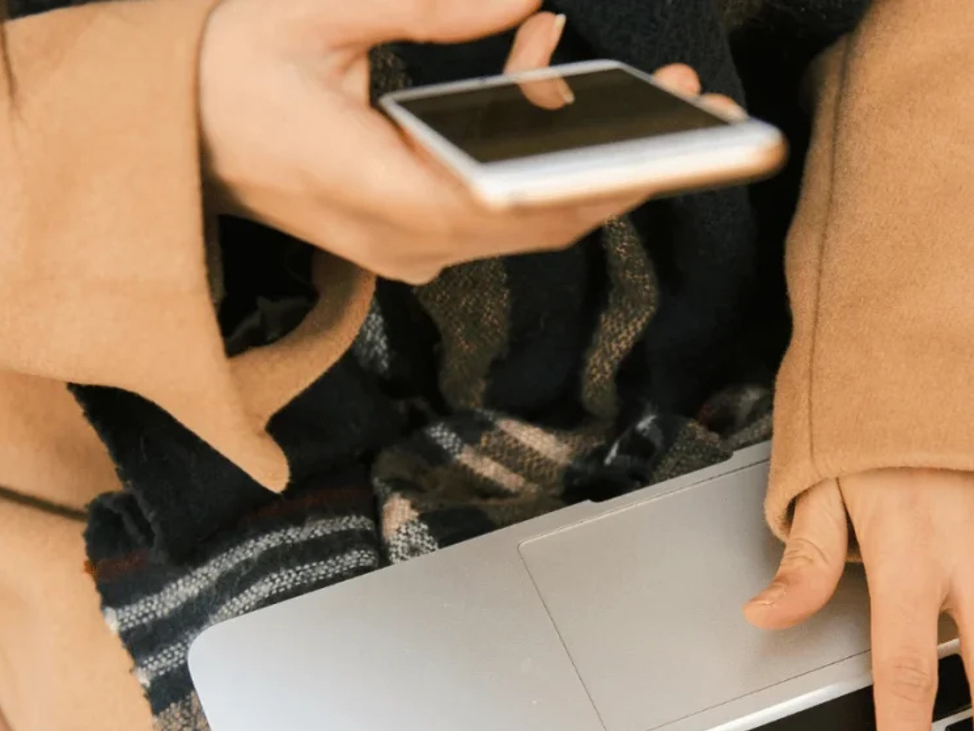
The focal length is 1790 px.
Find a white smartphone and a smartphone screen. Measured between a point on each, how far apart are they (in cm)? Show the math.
White smartphone: pixel (581, 136), depth: about 52.1 cm
Smartphone screen: pixel (558, 114), depth: about 54.2 cm
Gap in the image plane: about 1.3 cm
Depth gap = 54.2 - 52.1 = 2.1 cm
Distance = sqrt(gap in the image plane^2 + depth gap^2) = sqrt(1.3^2 + 2.1^2) = 2.5 cm
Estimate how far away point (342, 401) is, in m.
0.766
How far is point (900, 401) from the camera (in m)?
0.671
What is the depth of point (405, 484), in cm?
77.4
